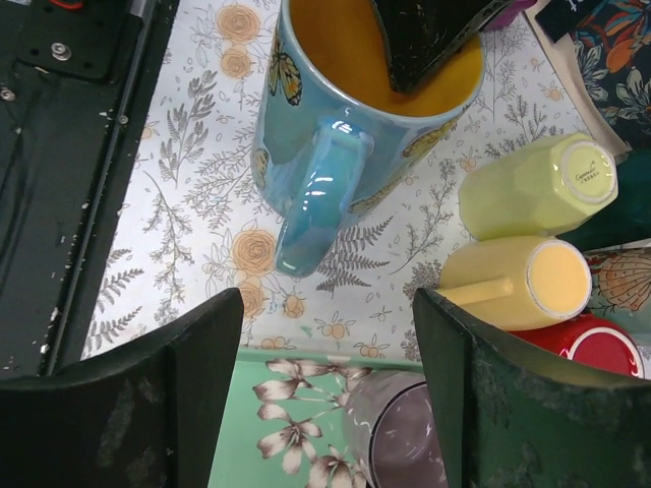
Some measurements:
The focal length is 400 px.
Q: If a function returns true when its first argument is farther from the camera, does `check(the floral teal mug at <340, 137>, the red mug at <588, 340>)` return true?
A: no
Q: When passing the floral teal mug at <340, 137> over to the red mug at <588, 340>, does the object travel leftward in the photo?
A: no
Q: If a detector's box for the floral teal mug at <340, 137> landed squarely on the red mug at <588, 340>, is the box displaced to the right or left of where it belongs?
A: right
